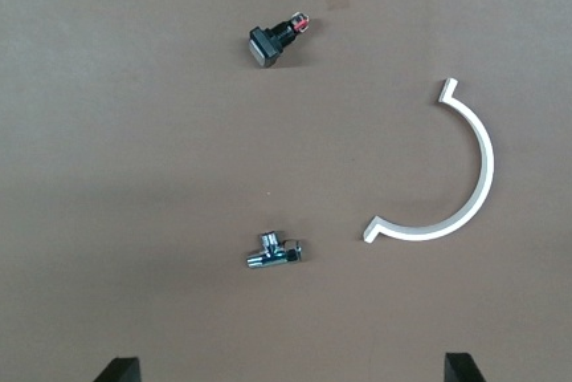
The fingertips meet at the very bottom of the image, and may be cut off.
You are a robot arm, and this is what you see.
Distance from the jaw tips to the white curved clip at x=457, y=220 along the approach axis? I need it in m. The gripper's remaining advance to be level with the white curved clip at x=457, y=220 is 0.392m.
